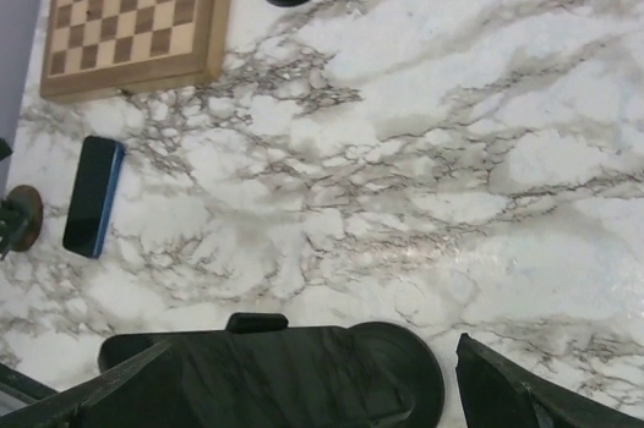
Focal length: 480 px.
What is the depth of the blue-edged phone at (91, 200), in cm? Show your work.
Real size ~ 14.5 cm
Endpoints: (79, 253), (106, 138)
Size in the image = sqrt((106 - 79)**2 + (253 - 138)**2) = 118 px
Depth = focal length * real size / size in the image = 480 * 14.5 / 118 = 59.0 cm
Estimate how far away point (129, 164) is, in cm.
56.8
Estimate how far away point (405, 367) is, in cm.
38.2
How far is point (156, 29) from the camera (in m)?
0.528
